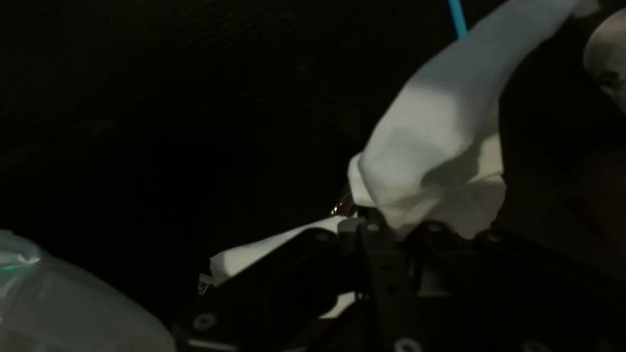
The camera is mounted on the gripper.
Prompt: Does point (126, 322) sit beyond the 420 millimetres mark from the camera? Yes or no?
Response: No

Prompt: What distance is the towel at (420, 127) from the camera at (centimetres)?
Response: 13.8 centimetres

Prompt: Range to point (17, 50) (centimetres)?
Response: 29.8 centimetres

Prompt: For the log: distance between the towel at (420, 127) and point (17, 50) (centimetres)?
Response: 33.9 centimetres

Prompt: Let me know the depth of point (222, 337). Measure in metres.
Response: 0.082 metres

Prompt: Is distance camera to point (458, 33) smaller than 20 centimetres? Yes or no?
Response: No

